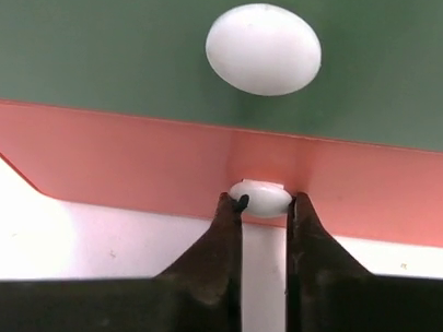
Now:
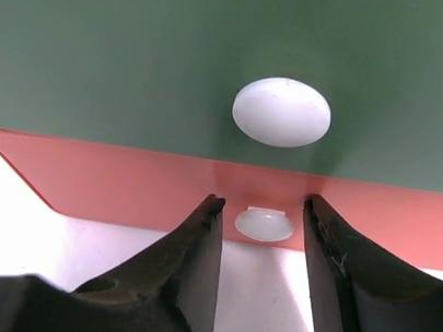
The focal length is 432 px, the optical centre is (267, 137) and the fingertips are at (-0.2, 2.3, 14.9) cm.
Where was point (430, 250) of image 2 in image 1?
out of view
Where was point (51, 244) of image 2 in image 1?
[58, 233]
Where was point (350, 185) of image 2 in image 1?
[349, 148]
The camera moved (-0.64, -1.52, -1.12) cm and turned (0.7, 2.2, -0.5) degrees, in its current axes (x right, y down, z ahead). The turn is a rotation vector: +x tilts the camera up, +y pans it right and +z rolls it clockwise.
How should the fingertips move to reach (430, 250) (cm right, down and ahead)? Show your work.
In image 1: out of view, so can't triangulate
Depth: about 17.3 cm
Right of the camera = (x - centre x) * depth / focal length = (430 - 267) * 17.3 / 432 = 6.5 cm
Down from the camera = (y - centre y) * depth / focal length = (250 - 137) * 17.3 / 432 = 4.5 cm
From the fingertips = (right, down, depth) - fingertips = (6.5, 4.5, 17.3) - (-0.2, 2.3, 14.9) = (6.7, 2.2, 2.4) cm
Between the fingers? no
